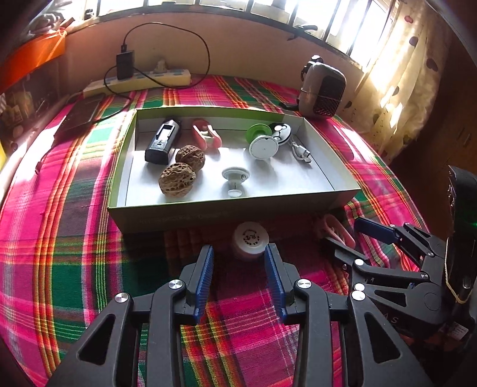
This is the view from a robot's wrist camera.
[request] If a gripper meant to grasp the rightmost of the pink-and-white clip or the white peg in the image slipped onto the other one, which did it end up grasping?
[reply] the white peg
[request] From the camera's view, can you rule out the pink-and-white clip being to the left of the small white round cap @ 250,239?
[reply] yes
[request] Stretching a string straight from the camera to each, which of the small white round cap @ 250,239 or the power strip needs more string?
[reply] the power strip
[request] Which would a lidar pulse from the camera bounce back from sooner: the pink-and-white clip or the power strip?
[reply] the pink-and-white clip
[request] Consider two statements: the white peg is to the right of the power strip, and the white peg is to the left of the power strip. Which statement holds, the first claim or the second claim?
[reply] the first claim
[request] Would denying that the power strip is to the right of the small white round cap @ 250,239 be a mistake?
[reply] no
